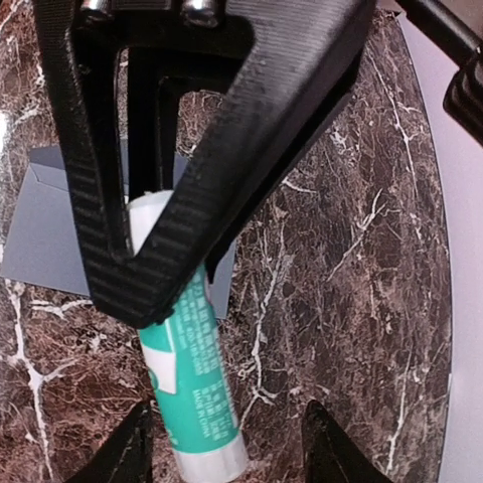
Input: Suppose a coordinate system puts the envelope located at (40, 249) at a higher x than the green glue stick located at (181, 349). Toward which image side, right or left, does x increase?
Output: Left.
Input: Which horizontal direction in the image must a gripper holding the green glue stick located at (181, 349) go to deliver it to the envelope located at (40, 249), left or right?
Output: Left.
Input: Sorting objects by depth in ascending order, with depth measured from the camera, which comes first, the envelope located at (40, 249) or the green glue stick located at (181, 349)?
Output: The green glue stick.
